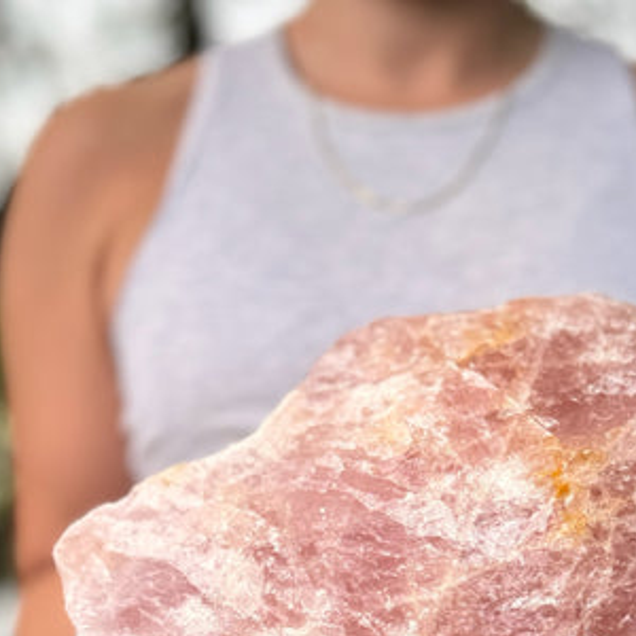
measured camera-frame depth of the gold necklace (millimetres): 1141
